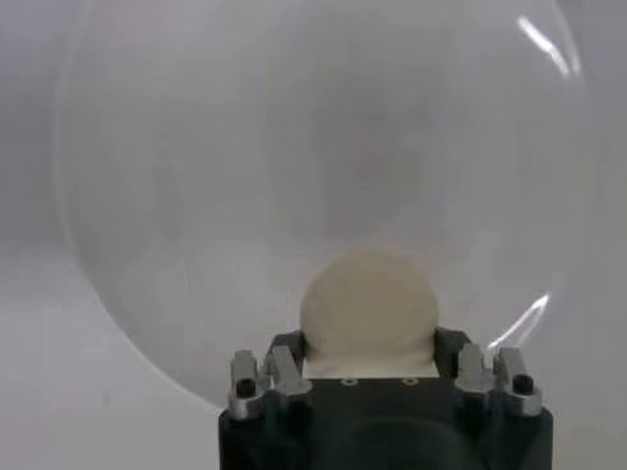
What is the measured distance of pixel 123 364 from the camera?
256 millimetres

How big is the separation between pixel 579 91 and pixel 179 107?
0.249 meters

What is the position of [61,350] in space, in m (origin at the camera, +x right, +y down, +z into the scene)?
(-0.141, 0.065, 0.250)

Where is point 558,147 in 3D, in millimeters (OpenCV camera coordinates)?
(159, -57, 260)

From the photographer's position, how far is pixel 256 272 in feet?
0.840

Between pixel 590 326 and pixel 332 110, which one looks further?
pixel 590 326

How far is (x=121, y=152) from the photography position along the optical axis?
0.765 ft

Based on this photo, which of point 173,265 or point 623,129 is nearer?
point 173,265

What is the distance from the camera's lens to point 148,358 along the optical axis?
0.840 ft

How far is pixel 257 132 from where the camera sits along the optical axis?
24.5cm

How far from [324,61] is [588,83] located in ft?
0.587

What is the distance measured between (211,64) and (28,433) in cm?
23.2

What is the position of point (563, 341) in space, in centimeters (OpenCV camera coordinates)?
(18.4, 7.8, 29.3)

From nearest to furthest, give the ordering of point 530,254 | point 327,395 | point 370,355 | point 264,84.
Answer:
point 327,395 < point 370,355 < point 264,84 < point 530,254

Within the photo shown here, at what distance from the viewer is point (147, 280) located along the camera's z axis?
24.6 centimetres

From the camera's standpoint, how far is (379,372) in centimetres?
21.2

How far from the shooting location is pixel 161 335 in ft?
0.829

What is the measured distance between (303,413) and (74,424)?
0.181m

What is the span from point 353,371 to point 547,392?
18.6cm

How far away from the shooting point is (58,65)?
232mm

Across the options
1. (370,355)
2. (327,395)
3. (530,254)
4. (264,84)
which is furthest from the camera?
(530,254)

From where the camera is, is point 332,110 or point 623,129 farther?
point 623,129

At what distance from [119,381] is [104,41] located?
0.185 metres
